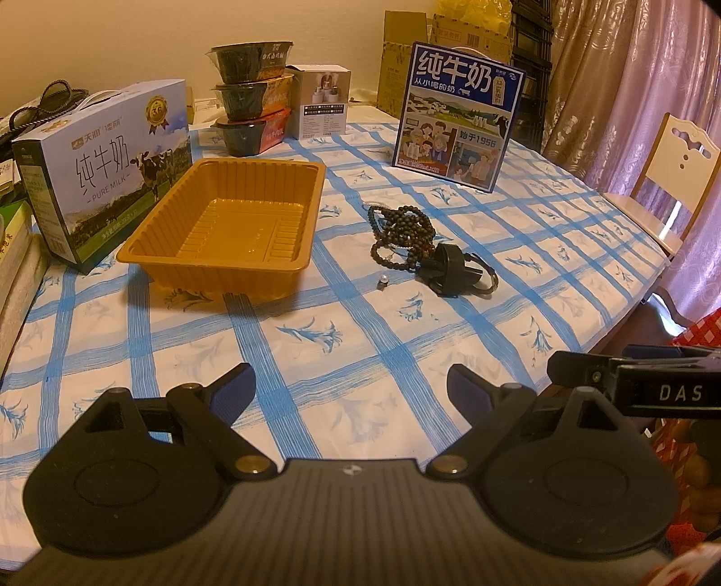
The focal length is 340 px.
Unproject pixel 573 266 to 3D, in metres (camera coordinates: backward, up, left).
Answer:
(-0.485, 0.032, -0.382)

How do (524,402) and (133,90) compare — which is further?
(133,90)

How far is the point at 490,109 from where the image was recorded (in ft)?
1.81

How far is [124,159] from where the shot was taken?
14.46 inches

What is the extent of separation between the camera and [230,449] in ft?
0.21

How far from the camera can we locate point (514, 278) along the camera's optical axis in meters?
0.43

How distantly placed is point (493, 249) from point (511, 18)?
144.5 centimetres

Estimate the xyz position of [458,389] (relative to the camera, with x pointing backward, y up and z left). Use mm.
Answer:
(-125, -41, -43)

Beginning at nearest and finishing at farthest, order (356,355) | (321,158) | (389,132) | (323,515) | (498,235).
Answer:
(323,515)
(356,355)
(498,235)
(321,158)
(389,132)

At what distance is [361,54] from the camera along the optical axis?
1.23 m

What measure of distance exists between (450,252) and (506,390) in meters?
0.31

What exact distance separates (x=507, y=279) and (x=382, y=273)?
7.10 inches

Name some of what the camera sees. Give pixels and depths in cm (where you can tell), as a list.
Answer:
- loose pearl [382, 280]: 39.1 cm
- black ring holder [450, 265]

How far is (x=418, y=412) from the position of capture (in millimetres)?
276

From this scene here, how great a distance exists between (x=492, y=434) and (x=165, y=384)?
0.943 feet

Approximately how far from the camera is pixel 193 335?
0.31 m

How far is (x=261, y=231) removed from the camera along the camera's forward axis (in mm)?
449

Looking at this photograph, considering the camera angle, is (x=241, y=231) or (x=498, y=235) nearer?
(x=241, y=231)
